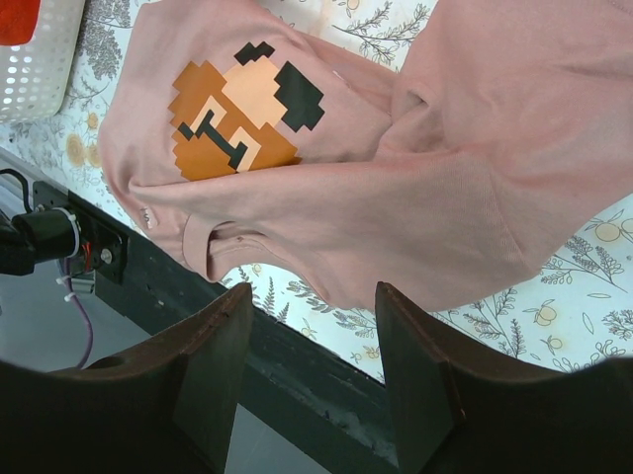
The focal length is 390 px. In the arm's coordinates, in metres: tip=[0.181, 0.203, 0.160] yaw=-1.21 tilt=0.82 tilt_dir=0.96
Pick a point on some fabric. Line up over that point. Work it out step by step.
Fabric: pixel (447, 173)
Where the gripper would land: (392, 247)
Gap right in the picture ≈ 0.031 m
Gap up in the picture ≈ 0.043 m
Picture right, in the arm's axes = (cos(yaw), sin(yaw)) = (cos(-1.21), sin(-1.21)) = (0.353, -0.936)
Picture up, in the arm's axes = (-sin(yaw), cos(yaw)) = (0.936, 0.353)
Move = gap right × picture right + gap up × picture up = 0.031 × (0.353, -0.936) + 0.043 × (0.936, 0.353) = (0.051, -0.014) m
Target = tip + move = (0.181, 0.203) + (0.051, -0.014) = (0.232, 0.189) m
Distance to move = √(0.051² + (-0.014)²) = 0.053 m
Lined up already (within 0.02 m)? 0.053 ≥ 0.02, so no
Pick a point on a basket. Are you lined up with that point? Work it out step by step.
Basket: pixel (36, 66)
Where the gripper would land: (392, 247)
Gap right in the picture ≈ -0.387 m
Gap up in the picture ≈ 0.138 m
Picture right, in the arm's axes = (cos(yaw), sin(yaw)) = (cos(-1.21), sin(-1.21)) = (0.353, -0.936)
Picture up, in the arm's axes = (-sin(yaw), cos(yaw)) = (0.936, 0.353)
Move = gap right × picture right + gap up × picture up = -0.387 × (0.353, -0.936) + 0.138 × (0.936, 0.353) = (-0.007, 0.411) m
Target = tip + move = (0.181, 0.203) + (-0.007, 0.411) = (0.174, 0.614) m
Distance to move = √((-0.007)² + 0.411²) = 0.411 m
Lined up (within 0.02 m)? 0.411 ≥ 0.02, so no
